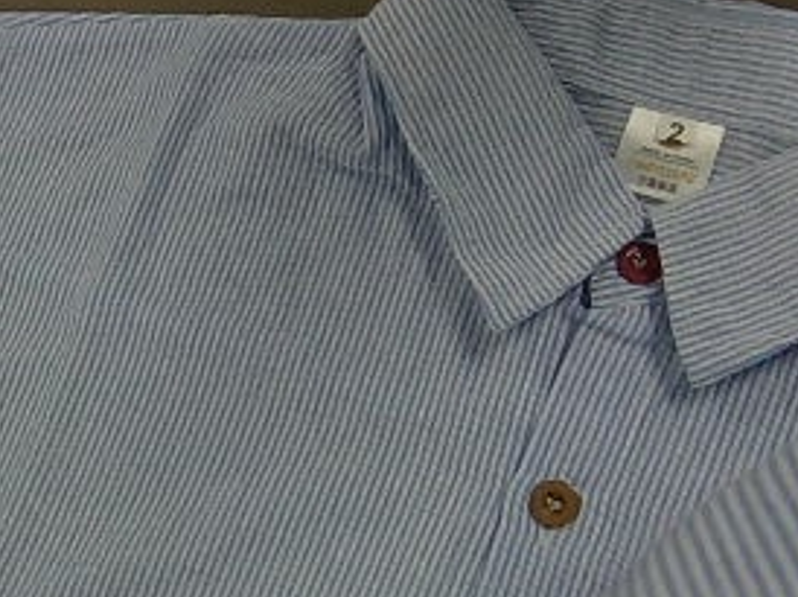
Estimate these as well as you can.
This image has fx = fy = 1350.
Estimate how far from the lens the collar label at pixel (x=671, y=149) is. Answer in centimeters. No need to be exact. 38cm
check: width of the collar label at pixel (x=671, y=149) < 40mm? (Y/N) Y
